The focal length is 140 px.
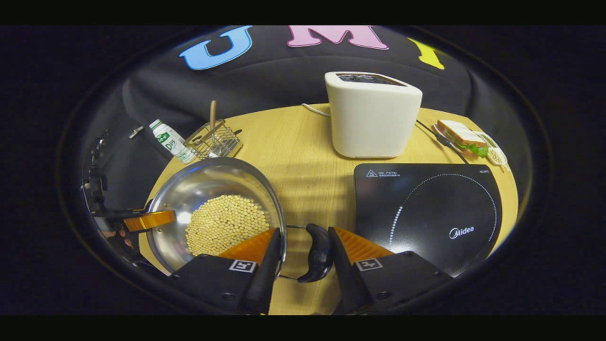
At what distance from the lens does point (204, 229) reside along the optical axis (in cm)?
18.1

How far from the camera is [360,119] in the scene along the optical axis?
0.155 metres

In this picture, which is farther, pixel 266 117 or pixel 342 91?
pixel 266 117

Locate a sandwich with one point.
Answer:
[461, 138]

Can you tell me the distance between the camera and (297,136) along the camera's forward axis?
289 millimetres

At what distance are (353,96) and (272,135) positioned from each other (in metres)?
0.225

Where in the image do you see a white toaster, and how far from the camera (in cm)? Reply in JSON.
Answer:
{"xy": [373, 113], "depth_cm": 13.9}

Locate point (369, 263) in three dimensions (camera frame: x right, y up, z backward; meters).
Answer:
(0.040, -0.055, -0.065)

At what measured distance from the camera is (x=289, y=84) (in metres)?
0.410

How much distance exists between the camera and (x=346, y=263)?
76 millimetres

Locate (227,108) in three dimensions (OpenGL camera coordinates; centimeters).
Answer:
(-36.2, 40.1, -51.8)

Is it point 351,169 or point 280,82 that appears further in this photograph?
point 280,82

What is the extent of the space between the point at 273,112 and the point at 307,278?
47.2 centimetres

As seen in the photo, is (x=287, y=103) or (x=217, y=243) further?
(x=287, y=103)

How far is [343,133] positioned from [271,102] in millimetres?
473

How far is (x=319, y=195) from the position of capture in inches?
7.83

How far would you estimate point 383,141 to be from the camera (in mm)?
180

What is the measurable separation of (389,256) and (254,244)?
104 millimetres

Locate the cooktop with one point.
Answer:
[426,213]

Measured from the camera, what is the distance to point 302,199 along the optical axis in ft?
0.665
